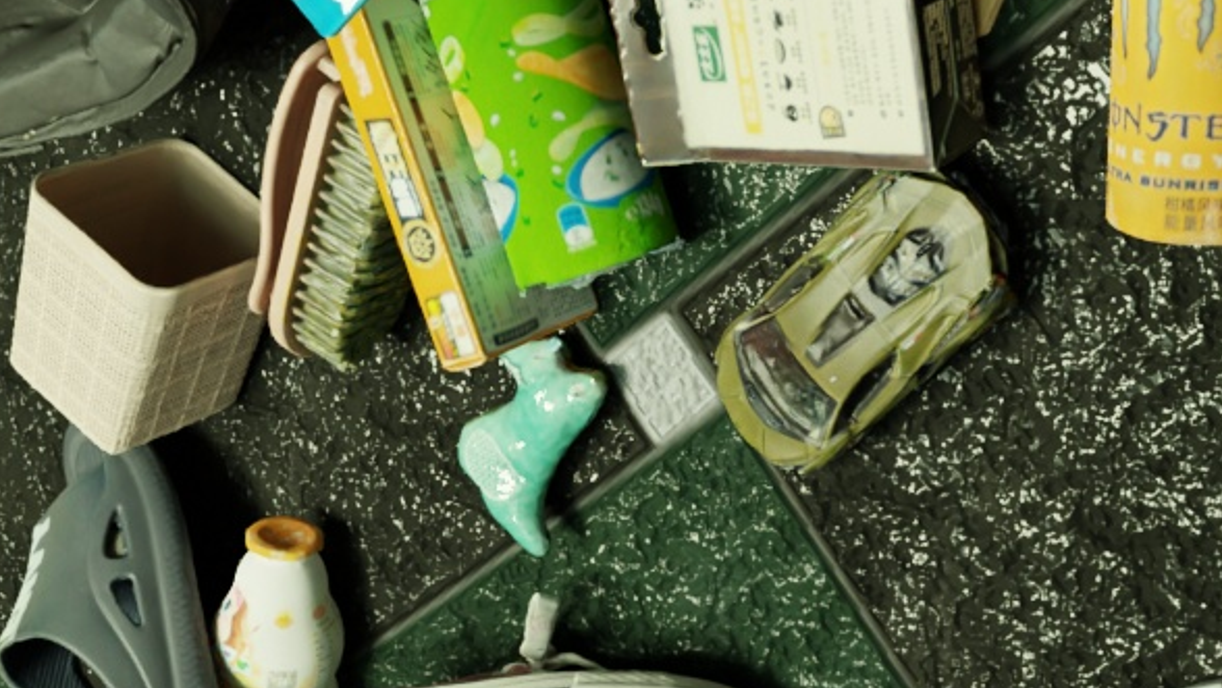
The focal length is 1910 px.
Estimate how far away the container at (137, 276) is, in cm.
88.7
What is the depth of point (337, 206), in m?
0.795
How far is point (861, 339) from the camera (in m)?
0.703
